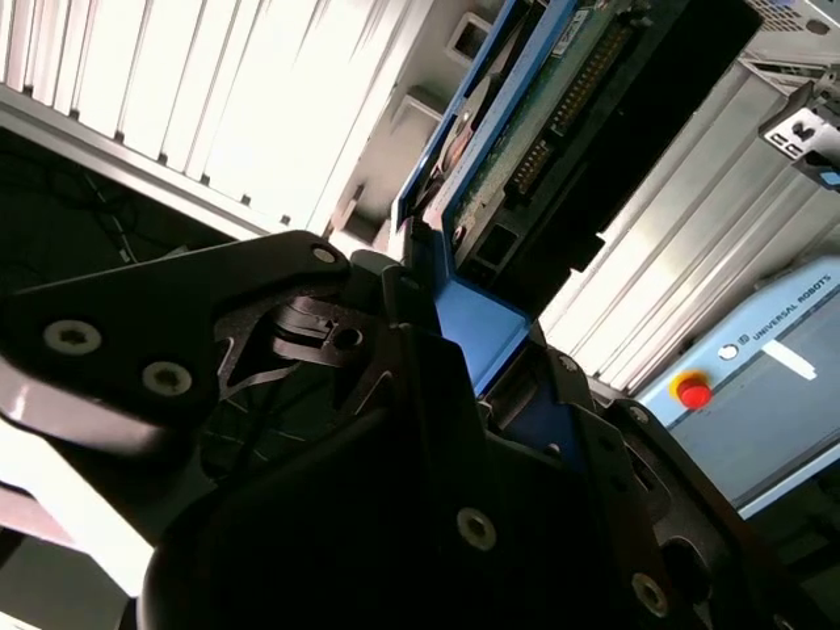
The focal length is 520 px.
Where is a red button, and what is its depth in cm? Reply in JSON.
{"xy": [692, 393], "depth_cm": 49.8}
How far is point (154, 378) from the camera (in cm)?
6.8
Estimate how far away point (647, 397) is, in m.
0.525
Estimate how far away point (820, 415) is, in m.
0.534
